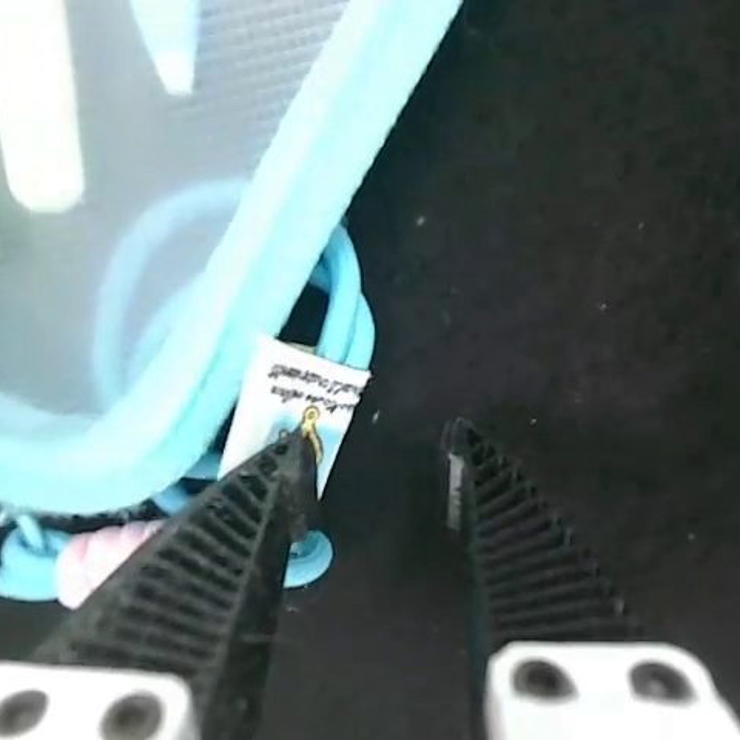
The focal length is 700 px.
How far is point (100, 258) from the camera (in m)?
0.131
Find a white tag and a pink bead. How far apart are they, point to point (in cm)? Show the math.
White tag: at (293, 389), depth ≈ 12.3 cm
Pink bead: at (91, 555), depth ≈ 13.3 cm
Difference across the image ≈ 5.0 cm
Depth difference = 13.3 - 12.3 = 1.0 cm
Total distance = √(difference across the image² + depth difference²) = √(5.0² + 1.0²) = 5.1 cm
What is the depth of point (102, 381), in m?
0.136
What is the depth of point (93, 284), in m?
0.132
